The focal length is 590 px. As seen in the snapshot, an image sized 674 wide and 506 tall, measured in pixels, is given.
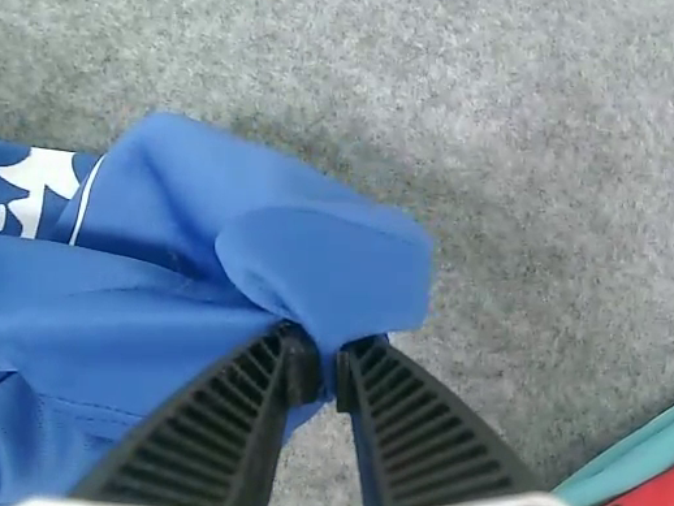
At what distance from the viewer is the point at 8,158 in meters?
0.21

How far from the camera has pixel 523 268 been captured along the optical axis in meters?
0.26

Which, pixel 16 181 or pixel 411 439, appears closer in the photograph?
pixel 411 439

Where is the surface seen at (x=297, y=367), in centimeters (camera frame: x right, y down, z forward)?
(-0.8, 2.4, 12.3)

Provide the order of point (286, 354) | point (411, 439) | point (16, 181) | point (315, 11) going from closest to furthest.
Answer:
point (411, 439)
point (286, 354)
point (16, 181)
point (315, 11)

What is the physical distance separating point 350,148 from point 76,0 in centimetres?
12.3

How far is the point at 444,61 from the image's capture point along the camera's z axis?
258mm

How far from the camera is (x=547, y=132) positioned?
264mm

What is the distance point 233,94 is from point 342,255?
12.9 centimetres

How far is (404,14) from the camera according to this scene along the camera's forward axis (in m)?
0.26

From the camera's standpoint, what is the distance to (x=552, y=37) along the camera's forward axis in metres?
0.27

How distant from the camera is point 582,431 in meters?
0.26

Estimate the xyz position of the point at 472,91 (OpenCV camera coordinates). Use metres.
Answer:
(0.061, -0.073, 0.259)

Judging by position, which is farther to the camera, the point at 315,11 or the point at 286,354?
the point at 315,11

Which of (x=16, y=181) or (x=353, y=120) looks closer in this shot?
(x=16, y=181)

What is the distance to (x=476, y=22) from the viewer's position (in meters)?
0.26

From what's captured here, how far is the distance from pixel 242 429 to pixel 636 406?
232 mm

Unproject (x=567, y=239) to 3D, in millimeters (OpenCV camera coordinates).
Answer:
(105, -6, 264)

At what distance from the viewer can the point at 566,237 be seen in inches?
10.38

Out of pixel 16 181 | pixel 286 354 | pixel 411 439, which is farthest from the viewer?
pixel 16 181

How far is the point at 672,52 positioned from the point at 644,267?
4.17 inches

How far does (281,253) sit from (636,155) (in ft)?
0.69

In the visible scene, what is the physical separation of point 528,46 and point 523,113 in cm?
3.2
